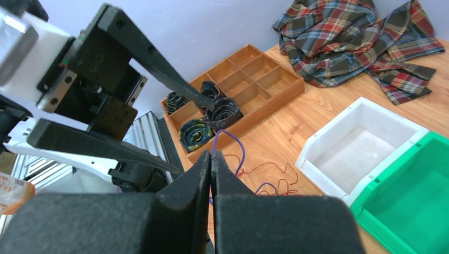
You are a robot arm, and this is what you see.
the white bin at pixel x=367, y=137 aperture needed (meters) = 0.12
